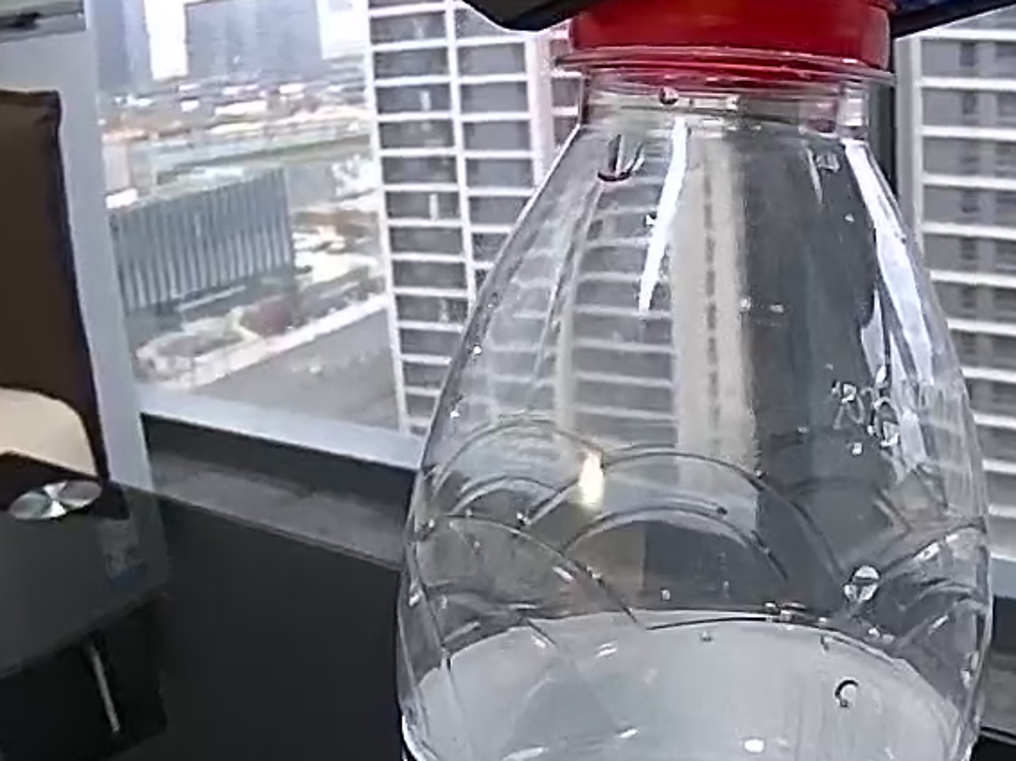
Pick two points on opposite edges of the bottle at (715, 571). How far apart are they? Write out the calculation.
True size ~ 4.9 cm
Edges: (404, 571), (986, 571)
Apparent size = 986 - 404 = 582 px
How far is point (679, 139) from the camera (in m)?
0.11
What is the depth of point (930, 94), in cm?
119.8
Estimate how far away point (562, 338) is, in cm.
10.6
